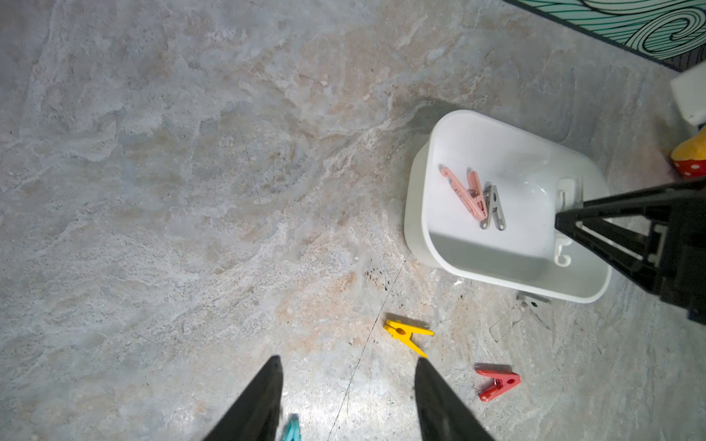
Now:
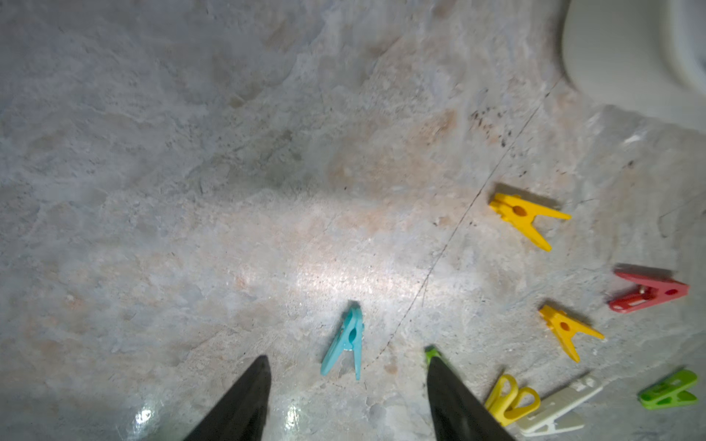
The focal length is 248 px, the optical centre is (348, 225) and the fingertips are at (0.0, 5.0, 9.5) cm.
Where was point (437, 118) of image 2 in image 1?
[344, 275]
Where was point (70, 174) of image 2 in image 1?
[81, 323]
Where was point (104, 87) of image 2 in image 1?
[130, 264]
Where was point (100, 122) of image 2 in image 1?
[119, 286]
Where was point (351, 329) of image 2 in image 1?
[290, 439]
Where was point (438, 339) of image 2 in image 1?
out of view
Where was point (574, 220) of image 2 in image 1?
[439, 334]
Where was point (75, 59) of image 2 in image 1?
[116, 249]
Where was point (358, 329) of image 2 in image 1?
[296, 440]
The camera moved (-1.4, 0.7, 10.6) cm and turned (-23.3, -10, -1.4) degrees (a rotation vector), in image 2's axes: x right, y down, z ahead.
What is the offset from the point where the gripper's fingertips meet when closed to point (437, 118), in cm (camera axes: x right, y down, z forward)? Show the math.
Same point in image 1: (344, 275)
Lens distortion: small, but non-square pixels can throw off triangulation
Estimated depth ≈ 16.2 cm
Right of the camera ≈ 5.8 cm
Down from the camera ≈ -6.6 cm
Offset = (right, down, depth) - fingertips = (5.8, -6.6, 16.2) - (0.0, 5.0, 9.5) = (5.8, -11.6, 6.7) cm
Between the fingers? no
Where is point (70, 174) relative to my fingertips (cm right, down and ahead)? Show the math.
Same point in image 1: (81, 323)
Lens distortion: small
With the camera's turn undone = (81, 323) rotated by (23.3, 10, 1.4) degrees = (171, 207)
Disparity in x = 171 - 70 = 101 px
Pixels from centre = 171 - 348 = -177 px
Depth = (focal length × move right - pixels from centre × move ahead) / disparity = (248 × (-1.4) - (-177) × 10.6) / 101 = (-347.2 - (-1876.2)) / 101 = 1529 / 101 = 15.1 cm
Right of the camera ≈ -17.0 cm
Down from the camera ≈ -2.9 cm
Offset = (right, down, depth) - fingertips = (-17.0, -2.9, 15.1) - (0.0, 5.0, 9.5) = (-17.0, -7.9, 5.6) cm
Between the fingers? no
